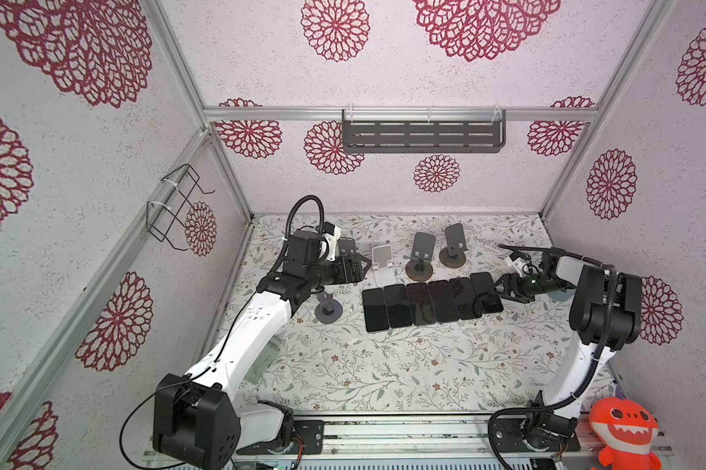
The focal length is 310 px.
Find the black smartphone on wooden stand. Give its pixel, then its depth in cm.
(397, 301), 100.0 cm
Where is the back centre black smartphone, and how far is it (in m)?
(378, 321), 0.948 m
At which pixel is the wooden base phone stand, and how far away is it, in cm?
(419, 268), 106.1 cm
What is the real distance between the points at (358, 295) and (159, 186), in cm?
61.2
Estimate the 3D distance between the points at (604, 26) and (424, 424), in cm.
110.4
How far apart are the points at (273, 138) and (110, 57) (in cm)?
43.2
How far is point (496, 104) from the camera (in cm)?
94.1
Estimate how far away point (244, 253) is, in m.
1.146
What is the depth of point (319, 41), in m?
0.813
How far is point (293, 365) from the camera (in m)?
0.868
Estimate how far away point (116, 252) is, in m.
0.649
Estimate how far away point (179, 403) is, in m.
0.440
